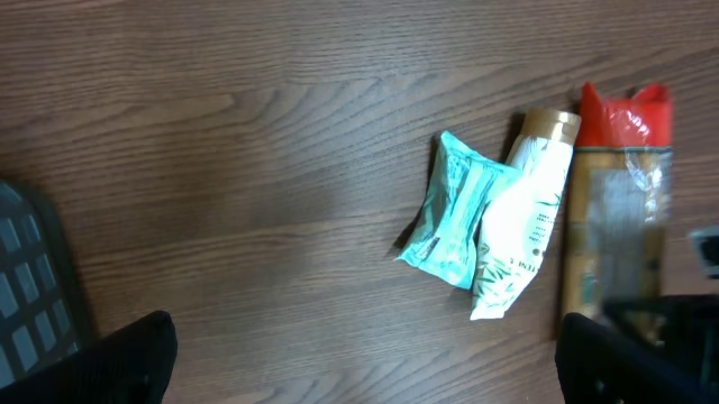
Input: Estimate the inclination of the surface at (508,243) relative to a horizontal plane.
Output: ~5°
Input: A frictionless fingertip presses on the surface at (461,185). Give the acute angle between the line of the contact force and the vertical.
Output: ~12°
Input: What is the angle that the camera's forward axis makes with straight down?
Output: ~12°
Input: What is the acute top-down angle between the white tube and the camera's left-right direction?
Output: ~78°
